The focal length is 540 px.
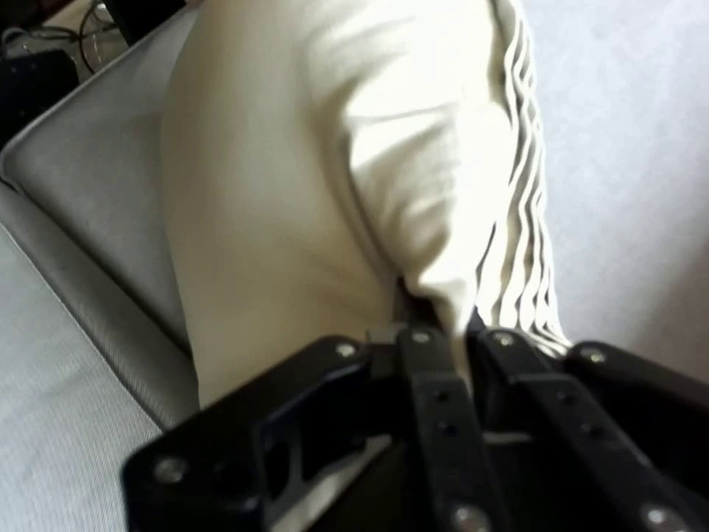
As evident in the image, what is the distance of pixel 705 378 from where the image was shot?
0.427 meters

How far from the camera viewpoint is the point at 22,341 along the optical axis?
1.122 ft

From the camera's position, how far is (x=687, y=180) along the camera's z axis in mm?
470

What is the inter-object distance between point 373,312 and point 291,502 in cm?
5.7

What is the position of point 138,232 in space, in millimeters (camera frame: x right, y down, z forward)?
(-185, -29, 454)

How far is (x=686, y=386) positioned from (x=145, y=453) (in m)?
0.104

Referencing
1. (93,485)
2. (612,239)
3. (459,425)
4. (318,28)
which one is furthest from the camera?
(612,239)

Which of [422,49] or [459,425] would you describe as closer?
[459,425]

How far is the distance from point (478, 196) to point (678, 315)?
371 millimetres

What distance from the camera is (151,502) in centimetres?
7.7

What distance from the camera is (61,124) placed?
48.5cm

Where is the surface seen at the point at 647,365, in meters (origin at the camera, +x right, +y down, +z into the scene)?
(0.063, 0.022, 0.122)

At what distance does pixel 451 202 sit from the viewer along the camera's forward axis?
0.141m

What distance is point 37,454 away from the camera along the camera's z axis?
1.049 ft

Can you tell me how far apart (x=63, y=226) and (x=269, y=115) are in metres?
0.377

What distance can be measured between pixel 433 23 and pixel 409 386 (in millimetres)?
114

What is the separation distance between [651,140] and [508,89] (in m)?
0.366

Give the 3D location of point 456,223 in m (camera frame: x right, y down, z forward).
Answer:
(0.025, -0.011, 0.138)

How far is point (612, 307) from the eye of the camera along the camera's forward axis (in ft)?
1.447

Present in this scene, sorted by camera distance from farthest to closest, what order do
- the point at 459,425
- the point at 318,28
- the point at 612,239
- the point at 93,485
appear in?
the point at 612,239
the point at 93,485
the point at 318,28
the point at 459,425

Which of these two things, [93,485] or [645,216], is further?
[645,216]

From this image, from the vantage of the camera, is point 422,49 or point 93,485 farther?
point 93,485

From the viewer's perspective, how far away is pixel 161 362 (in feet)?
1.212
